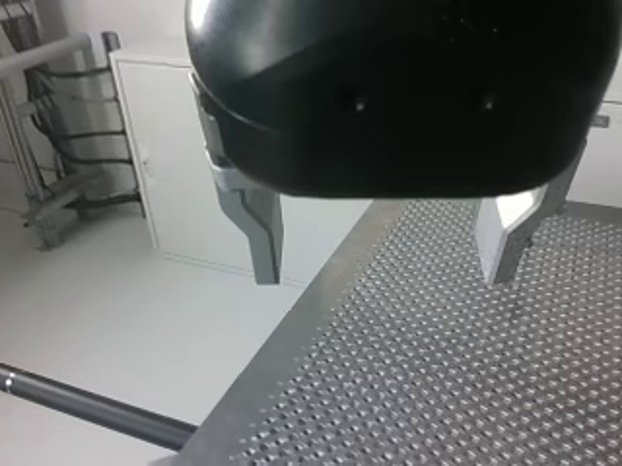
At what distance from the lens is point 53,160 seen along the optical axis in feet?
7.595

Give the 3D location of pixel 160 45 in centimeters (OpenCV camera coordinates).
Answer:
(-45.9, -57.3, 185.5)

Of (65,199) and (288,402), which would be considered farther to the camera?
(65,199)

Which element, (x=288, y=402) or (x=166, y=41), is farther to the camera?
(x=166, y=41)

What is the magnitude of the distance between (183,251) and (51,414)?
67.6 centimetres

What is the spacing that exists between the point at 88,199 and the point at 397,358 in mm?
1977

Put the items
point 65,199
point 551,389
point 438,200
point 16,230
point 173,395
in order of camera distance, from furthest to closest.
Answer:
point 16,230 → point 65,199 → point 173,395 → point 438,200 → point 551,389

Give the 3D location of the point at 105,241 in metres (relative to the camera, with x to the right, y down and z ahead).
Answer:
(-0.771, 0.034, 2.267)

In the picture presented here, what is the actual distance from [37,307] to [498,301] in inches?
65.10

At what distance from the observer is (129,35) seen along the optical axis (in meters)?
2.042

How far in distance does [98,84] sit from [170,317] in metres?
0.903

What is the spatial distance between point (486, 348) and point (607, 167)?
867 millimetres

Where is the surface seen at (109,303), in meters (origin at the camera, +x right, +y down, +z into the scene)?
(-0.647, 0.229, 1.931)

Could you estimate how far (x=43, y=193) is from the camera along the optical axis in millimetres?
2223

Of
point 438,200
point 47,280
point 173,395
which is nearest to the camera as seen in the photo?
point 438,200

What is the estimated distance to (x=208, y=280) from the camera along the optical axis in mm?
2009

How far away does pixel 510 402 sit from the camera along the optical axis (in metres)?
0.587

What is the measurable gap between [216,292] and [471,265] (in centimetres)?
127.5

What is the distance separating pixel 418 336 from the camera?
2.233 ft

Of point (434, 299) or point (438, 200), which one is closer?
point (434, 299)

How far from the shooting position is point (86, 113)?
87.59 inches

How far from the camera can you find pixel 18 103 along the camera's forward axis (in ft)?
6.935

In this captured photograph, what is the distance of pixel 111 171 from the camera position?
7.616 feet
